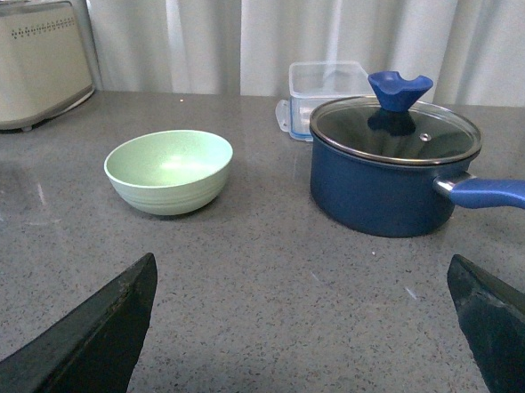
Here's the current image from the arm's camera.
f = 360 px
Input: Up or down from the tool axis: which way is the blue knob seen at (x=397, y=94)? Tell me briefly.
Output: Move down.
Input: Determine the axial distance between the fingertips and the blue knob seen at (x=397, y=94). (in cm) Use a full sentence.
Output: To be level with the blue knob seen at (x=397, y=94), the gripper must still advance 25.7 cm.
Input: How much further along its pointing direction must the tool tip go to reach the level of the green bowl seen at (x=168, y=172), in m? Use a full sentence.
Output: Looking down the gripper's axis, the fingertips are behind the green bowl seen at (x=168, y=172) by 0.313 m.
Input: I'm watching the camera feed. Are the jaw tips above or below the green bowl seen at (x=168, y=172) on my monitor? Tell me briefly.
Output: In the 2D image, the jaw tips are below the green bowl seen at (x=168, y=172).
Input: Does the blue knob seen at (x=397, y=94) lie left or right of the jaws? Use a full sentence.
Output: Horizontally, the blue knob seen at (x=397, y=94) is offset from the gripper to the right.
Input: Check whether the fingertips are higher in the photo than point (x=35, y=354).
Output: Yes.
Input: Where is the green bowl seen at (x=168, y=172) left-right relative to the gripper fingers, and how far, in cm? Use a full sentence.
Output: Measured sideways from the fingers, the position of the green bowl seen at (x=168, y=172) is 13.1 cm to the left.
